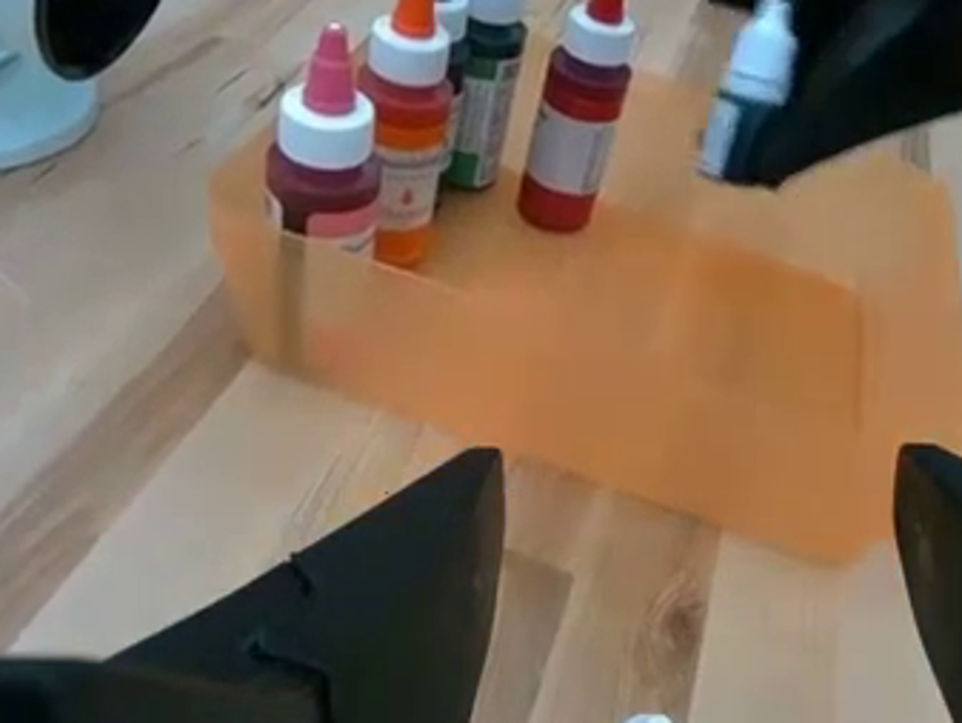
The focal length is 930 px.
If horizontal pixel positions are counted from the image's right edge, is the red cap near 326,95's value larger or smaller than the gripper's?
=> Larger
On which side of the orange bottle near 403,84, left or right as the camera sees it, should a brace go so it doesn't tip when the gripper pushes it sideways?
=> Left
